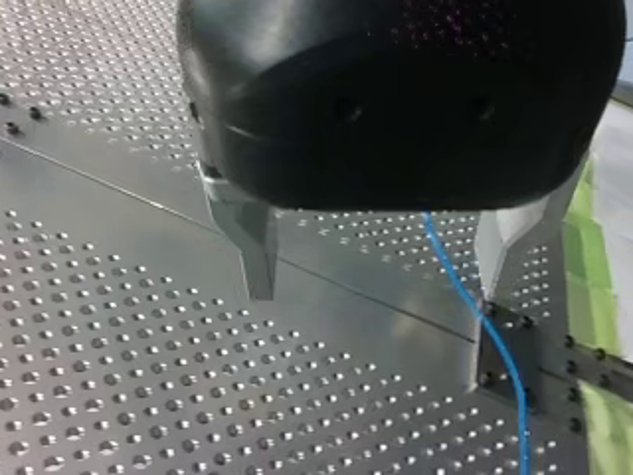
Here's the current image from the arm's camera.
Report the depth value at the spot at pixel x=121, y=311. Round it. The spot at pixel x=121, y=311 has a depth from the camera of 41 cm.
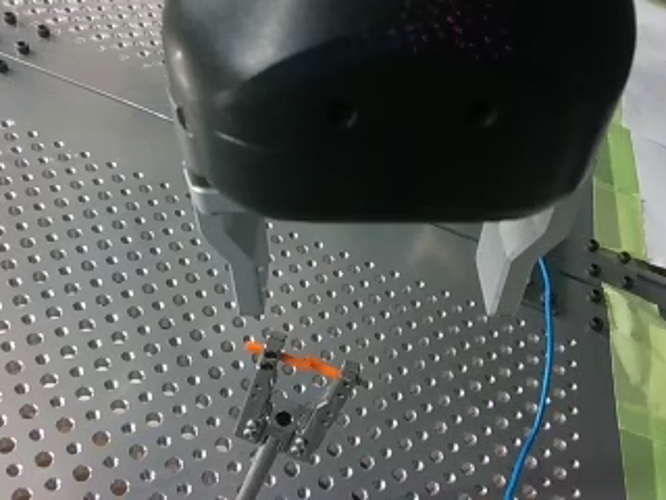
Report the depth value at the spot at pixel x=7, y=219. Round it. The spot at pixel x=7, y=219 has a depth from the camera of 40 cm.
